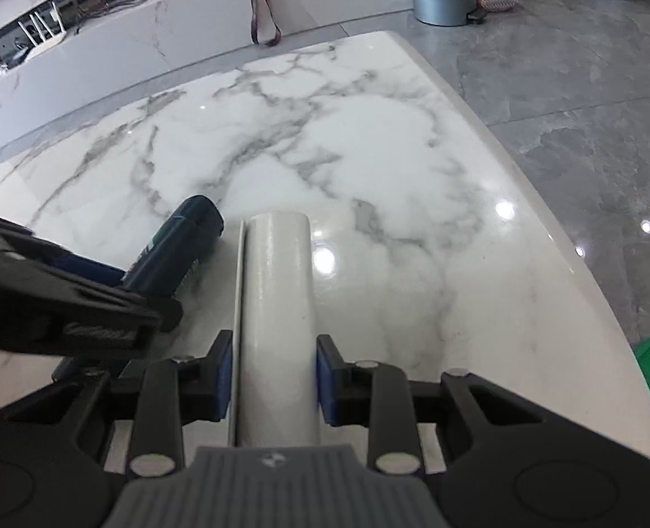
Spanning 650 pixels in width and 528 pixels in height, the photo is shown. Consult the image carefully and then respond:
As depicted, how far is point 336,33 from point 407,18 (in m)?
0.27

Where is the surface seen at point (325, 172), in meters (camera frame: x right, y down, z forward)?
(0.000, -0.058, 0.265)

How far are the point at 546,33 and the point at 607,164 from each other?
0.70 m

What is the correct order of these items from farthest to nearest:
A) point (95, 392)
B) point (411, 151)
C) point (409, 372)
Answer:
1. point (411, 151)
2. point (409, 372)
3. point (95, 392)

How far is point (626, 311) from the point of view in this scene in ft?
1.79

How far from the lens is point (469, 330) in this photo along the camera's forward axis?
0.18 meters

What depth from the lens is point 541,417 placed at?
0.07 metres

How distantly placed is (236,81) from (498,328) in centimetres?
32.7

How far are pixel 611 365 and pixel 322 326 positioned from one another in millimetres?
141

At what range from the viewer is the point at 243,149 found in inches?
11.75

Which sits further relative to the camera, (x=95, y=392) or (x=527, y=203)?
(x=527, y=203)

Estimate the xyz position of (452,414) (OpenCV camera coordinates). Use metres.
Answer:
(0.027, 0.031, 0.079)

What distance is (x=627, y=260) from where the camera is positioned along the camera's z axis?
596mm

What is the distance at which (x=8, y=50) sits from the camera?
4.259ft

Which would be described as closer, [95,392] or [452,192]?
[95,392]

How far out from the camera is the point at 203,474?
2.10 inches

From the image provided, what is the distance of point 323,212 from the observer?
0.798 feet

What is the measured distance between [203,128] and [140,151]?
0.06 m

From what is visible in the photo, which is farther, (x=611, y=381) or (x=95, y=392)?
(x=611, y=381)

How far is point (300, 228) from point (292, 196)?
0.363ft

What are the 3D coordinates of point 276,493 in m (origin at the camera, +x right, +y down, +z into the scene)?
(-0.006, 0.031, 0.051)

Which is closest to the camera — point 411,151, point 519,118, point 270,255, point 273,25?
point 270,255

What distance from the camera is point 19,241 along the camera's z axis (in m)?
0.17
